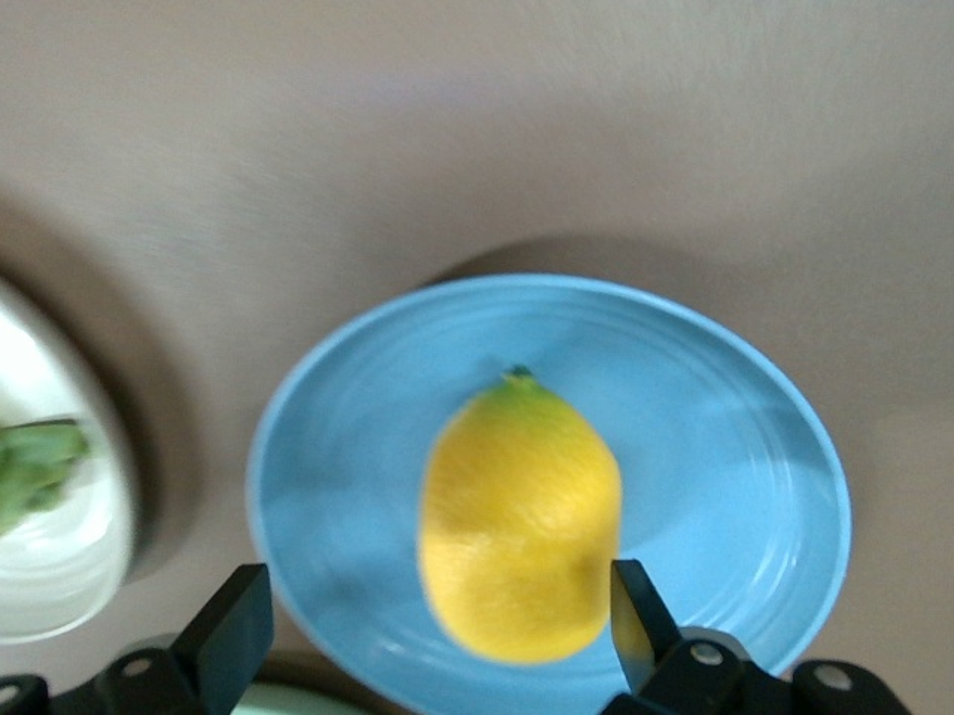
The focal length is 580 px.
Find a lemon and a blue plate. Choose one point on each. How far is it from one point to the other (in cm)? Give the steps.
Lemon: pixel (522, 514), depth ≈ 15.9 cm
Blue plate: pixel (716, 446), depth ≈ 19.6 cm
Gap across the image ≈ 7.0 cm
Depth gap = 19.6 − 15.9 = 3.7 cm
Straight-line distance = √(gap across the image² + depth gap²) = √(7.0² + 3.7²) = 7.9 cm
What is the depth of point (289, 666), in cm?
29.3
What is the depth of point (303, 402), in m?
0.208
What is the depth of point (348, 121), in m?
0.183
